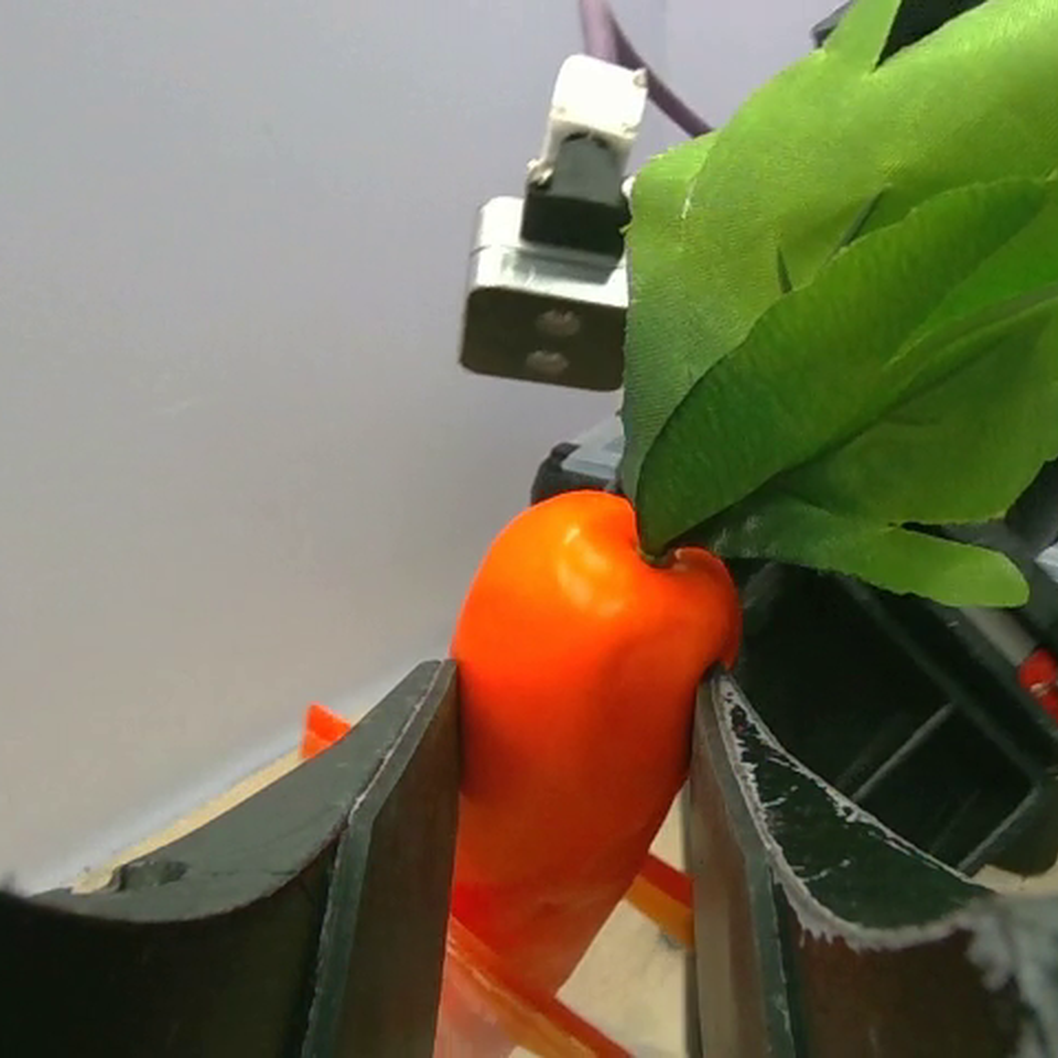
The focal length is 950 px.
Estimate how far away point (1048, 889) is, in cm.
59.5
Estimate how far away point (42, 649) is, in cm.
58.2
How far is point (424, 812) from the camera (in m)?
0.112
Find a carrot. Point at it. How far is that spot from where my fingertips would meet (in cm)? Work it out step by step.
Where the fingertips would meet: at (579, 691), depth: about 14.8 cm
Carrot: at (598, 629), depth: about 12.8 cm
Ahead = object depth - fingertip depth = 12.8 - 14.8 = -2.0 cm
Right of the fingertips: about 0.3 cm
Down from the fingertips: about -1.2 cm
Total distance = sqrt(ahead^2 + right^2 + down^2) = sqrt((-2.0)^2 + 0.3^2 + (-1.2)^2) = 2.4 cm
